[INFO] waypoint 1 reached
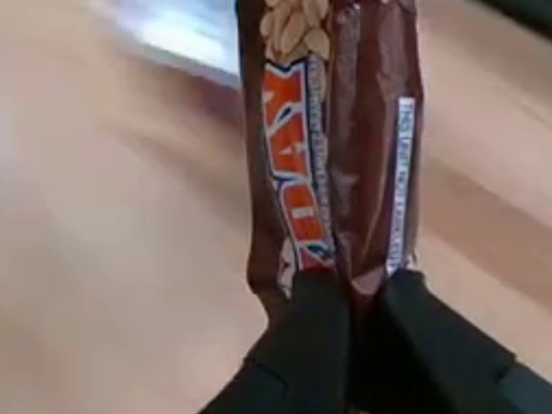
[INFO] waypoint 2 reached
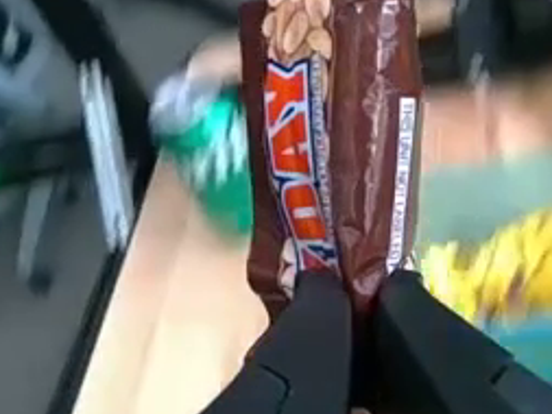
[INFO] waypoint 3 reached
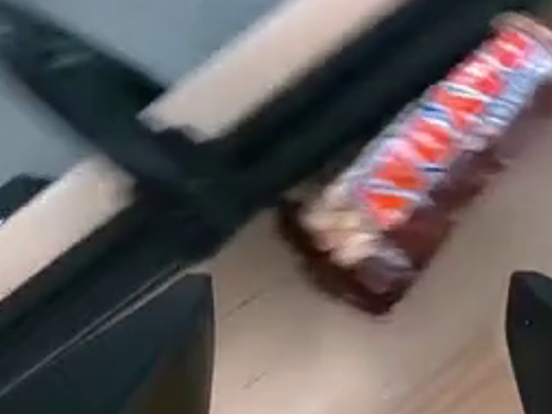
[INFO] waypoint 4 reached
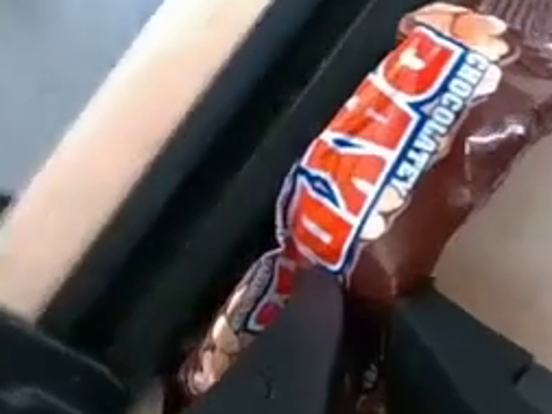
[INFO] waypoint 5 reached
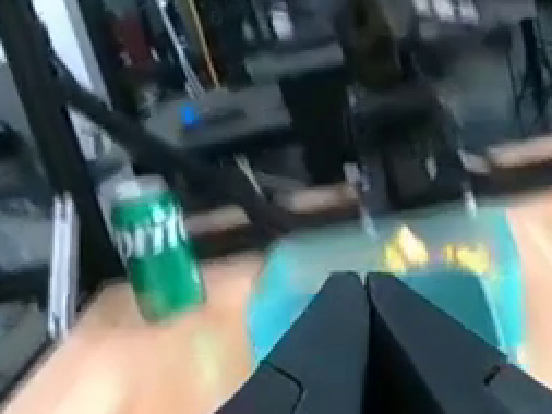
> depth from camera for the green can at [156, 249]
About 640 millimeters
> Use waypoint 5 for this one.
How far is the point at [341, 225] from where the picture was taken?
About 762 millimeters
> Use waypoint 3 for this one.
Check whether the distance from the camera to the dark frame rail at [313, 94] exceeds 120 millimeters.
Yes
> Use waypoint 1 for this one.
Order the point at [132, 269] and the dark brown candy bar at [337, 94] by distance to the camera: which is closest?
The dark brown candy bar at [337, 94]
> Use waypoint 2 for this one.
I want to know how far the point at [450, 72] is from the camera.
About 580 millimeters
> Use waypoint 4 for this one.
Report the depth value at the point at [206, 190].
About 111 millimeters
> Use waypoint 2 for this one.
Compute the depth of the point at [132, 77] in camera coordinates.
About 637 millimeters
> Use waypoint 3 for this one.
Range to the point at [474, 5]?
About 167 millimeters
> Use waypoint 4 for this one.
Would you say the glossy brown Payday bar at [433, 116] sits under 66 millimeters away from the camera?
No
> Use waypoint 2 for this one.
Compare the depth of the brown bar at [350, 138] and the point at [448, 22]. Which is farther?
The point at [448, 22]
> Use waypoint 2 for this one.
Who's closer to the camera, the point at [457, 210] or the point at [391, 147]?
The point at [391, 147]
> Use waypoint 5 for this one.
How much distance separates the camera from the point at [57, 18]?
About 3674 millimeters
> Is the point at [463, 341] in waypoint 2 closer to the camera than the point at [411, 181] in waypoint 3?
Yes
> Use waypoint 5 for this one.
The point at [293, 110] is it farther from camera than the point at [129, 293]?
Yes
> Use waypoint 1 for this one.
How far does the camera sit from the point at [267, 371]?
About 72 millimeters
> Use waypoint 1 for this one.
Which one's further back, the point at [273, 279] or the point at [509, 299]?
The point at [509, 299]
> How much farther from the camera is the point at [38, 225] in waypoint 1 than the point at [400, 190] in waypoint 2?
212 millimeters
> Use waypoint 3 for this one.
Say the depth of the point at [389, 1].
About 176 millimeters
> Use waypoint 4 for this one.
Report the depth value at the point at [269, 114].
About 110 millimeters
